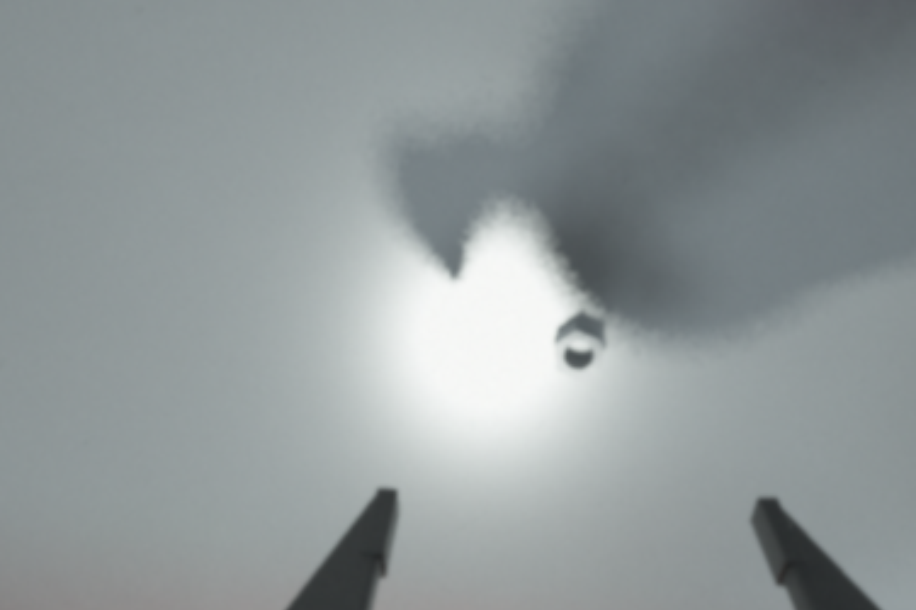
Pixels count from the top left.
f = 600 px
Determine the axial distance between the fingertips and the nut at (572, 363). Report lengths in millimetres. 66
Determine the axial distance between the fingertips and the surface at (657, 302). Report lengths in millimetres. 72
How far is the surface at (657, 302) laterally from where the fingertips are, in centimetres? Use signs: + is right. 3.2
